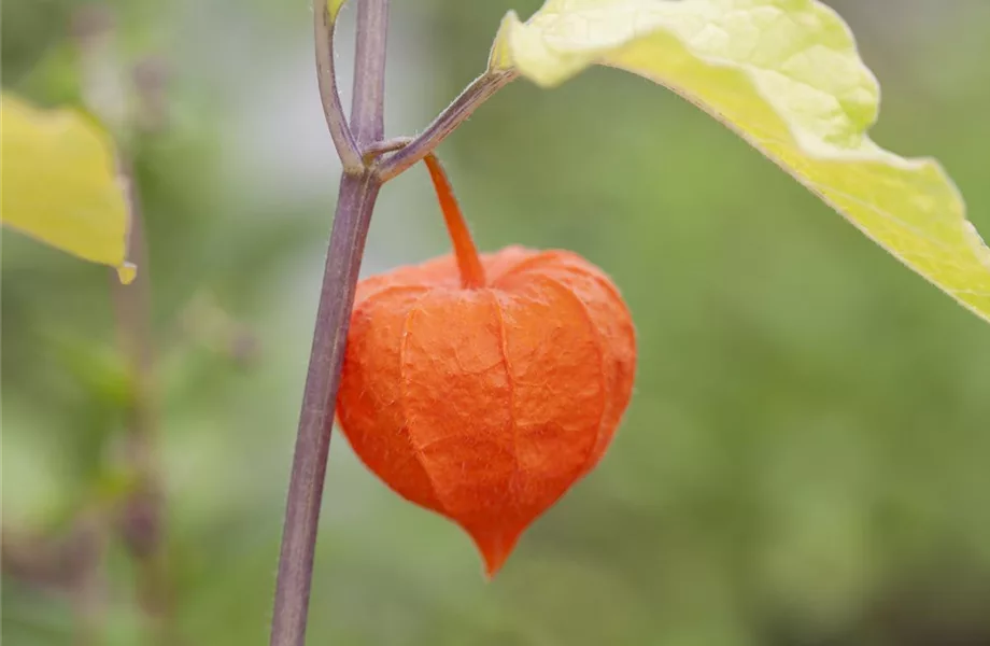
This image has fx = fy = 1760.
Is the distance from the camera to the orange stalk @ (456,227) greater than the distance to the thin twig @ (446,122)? yes
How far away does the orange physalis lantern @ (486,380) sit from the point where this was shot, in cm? 27.7 cm
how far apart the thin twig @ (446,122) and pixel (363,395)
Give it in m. 0.054 m
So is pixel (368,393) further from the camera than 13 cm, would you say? yes
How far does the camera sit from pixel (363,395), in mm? 281 mm
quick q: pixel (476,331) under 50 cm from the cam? yes
